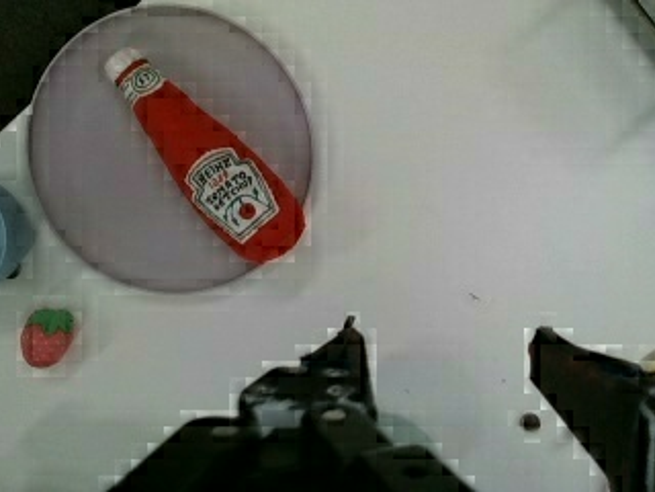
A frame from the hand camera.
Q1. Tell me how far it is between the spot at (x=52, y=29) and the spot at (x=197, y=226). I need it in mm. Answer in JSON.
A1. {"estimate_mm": 958}

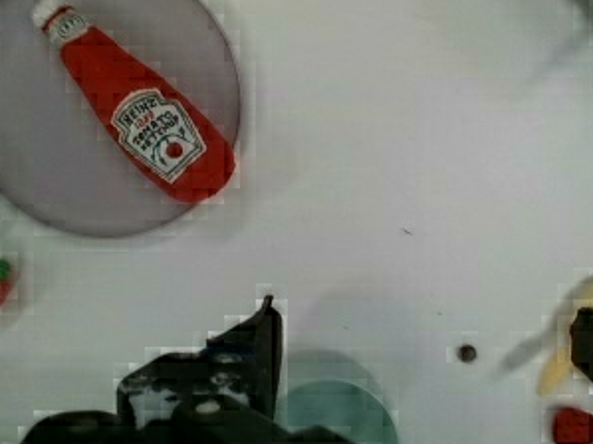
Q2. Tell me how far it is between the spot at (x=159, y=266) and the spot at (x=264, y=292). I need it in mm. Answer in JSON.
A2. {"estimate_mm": 98}

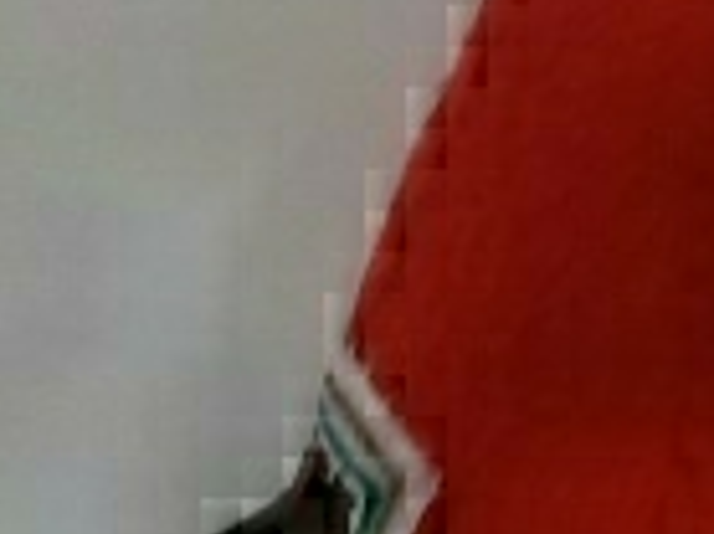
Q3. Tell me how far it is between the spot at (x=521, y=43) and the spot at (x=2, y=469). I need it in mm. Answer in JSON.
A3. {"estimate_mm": 81}

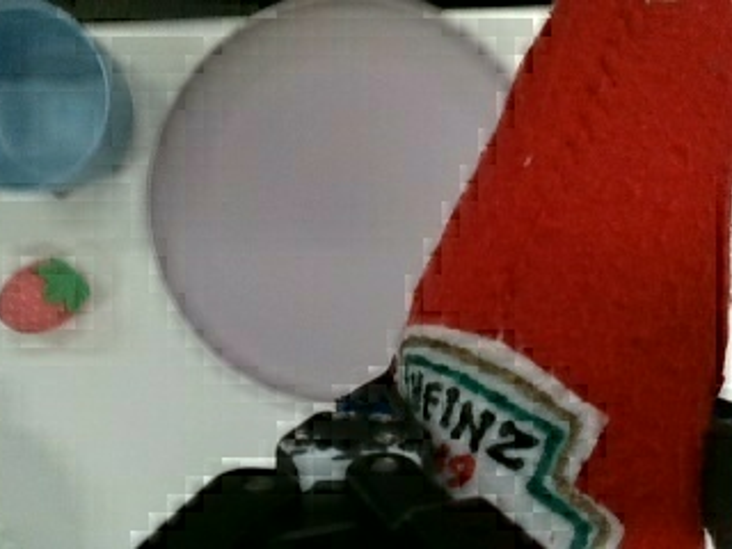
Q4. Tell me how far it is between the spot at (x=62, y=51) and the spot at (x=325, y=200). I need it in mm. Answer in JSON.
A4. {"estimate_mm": 182}

